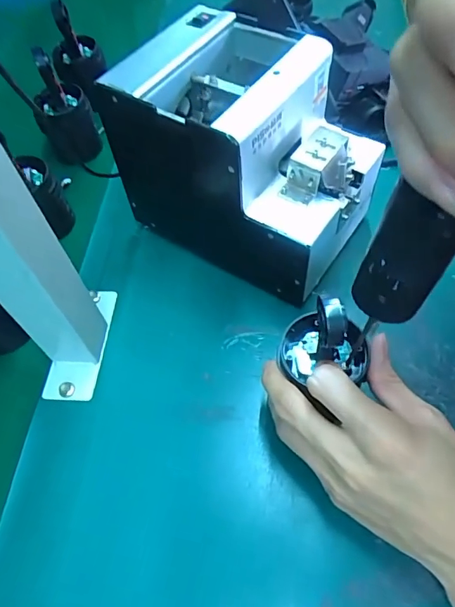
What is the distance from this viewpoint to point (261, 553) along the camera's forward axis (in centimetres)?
34.7

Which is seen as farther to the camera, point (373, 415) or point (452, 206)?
point (373, 415)

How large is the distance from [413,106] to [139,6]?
1.305 metres

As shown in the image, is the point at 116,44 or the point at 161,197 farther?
the point at 116,44

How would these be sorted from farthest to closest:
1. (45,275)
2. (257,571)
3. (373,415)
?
(257,571) > (45,275) > (373,415)

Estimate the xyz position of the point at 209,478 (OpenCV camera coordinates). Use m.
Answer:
(-0.016, 0.152, 0.392)

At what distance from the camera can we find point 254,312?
1.311 feet

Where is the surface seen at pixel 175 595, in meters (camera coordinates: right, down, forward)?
(-0.038, 0.213, 0.328)

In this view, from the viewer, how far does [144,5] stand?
46.72 inches

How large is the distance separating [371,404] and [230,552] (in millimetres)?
199

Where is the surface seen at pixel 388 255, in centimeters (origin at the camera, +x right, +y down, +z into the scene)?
(7.0, -2.1, 19.6)

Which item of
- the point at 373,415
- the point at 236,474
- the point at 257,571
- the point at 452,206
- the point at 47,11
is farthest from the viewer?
the point at 47,11

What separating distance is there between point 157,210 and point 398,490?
281 mm

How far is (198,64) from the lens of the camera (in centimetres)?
33.2

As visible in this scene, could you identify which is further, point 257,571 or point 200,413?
point 200,413

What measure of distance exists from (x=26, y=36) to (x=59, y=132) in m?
1.075

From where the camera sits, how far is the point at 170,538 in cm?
36.1

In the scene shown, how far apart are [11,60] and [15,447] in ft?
4.483

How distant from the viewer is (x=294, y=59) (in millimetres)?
308

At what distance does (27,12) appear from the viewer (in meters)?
1.219

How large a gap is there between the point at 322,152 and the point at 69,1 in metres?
1.189

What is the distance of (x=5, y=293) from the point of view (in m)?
0.284

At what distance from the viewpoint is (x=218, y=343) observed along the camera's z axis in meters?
0.414
